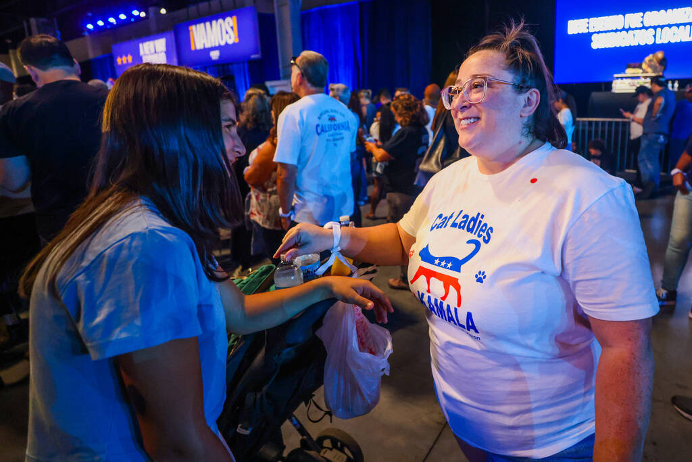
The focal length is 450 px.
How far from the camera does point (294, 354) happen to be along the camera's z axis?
146 cm

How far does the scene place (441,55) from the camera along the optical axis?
12.0 metres

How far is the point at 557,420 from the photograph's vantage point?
3.77 feet

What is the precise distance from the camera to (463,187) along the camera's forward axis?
4.38 ft

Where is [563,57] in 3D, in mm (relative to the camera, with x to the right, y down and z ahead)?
(4886, -3878, 10156)

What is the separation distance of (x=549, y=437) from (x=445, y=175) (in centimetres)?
80

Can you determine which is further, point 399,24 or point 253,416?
point 399,24

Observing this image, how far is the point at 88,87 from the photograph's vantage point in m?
2.73

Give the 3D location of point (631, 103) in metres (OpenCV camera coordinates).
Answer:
(5.58, -2.48, 8.85)

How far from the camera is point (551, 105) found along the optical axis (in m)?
1.28

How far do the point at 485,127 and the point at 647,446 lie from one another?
6.53 feet

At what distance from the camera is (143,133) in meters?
0.90

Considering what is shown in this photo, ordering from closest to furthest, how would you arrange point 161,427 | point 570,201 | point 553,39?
point 161,427 < point 570,201 < point 553,39

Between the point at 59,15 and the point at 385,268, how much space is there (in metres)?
19.1

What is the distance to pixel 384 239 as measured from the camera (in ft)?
5.51

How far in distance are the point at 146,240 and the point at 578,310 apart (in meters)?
0.98

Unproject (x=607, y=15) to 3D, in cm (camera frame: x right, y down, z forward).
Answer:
(536, -441, 927)

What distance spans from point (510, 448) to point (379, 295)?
0.54 metres

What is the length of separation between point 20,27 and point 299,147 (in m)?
20.6

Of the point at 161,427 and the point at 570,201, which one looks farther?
the point at 570,201

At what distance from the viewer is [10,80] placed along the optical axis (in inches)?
135

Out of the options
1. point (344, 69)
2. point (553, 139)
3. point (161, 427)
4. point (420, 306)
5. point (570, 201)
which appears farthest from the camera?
point (344, 69)

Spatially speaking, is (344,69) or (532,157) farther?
(344,69)
